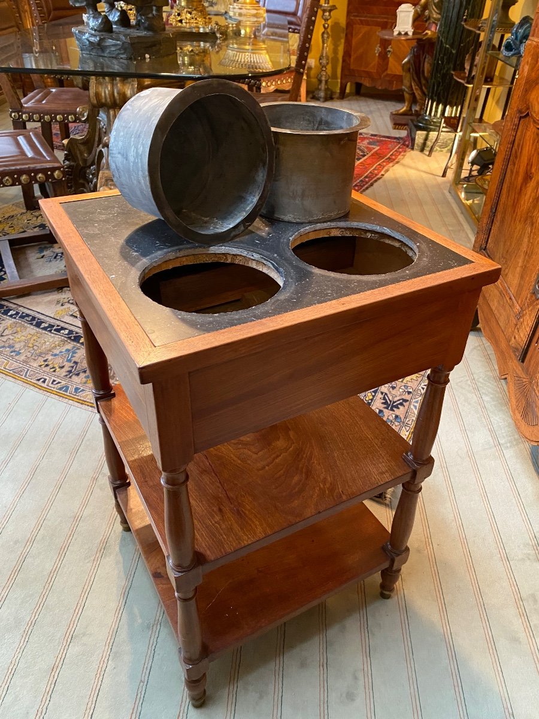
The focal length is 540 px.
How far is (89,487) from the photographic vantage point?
153 centimetres

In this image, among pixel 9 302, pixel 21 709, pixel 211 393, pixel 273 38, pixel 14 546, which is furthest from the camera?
pixel 273 38

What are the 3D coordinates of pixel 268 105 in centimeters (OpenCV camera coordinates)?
(0, -51, 109)

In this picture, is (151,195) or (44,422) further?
(44,422)

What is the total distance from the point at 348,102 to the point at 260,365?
5.63 meters

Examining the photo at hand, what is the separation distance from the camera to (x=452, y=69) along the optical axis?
401 cm

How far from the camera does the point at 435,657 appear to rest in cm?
118

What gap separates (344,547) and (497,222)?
1358mm

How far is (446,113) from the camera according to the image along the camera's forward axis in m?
4.21

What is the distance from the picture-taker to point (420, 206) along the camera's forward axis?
10.8ft

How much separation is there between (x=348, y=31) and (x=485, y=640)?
18.8 ft

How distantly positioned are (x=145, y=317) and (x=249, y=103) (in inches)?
15.1

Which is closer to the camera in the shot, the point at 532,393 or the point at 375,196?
the point at 532,393

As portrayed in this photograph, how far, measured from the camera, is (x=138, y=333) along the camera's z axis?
2.21ft

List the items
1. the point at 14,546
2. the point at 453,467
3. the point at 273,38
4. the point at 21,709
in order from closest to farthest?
the point at 21,709 < the point at 14,546 < the point at 453,467 < the point at 273,38

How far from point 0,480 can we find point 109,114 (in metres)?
1.67

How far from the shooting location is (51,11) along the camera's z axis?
3498 mm

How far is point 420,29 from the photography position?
5094 millimetres

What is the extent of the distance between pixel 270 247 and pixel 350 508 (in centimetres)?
73

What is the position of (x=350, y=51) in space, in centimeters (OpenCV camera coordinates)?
(82, -313, 550)

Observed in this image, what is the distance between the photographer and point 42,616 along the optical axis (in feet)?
4.00

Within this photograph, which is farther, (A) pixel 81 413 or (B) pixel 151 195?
(A) pixel 81 413

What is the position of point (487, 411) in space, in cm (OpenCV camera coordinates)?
(74, 18, 185)
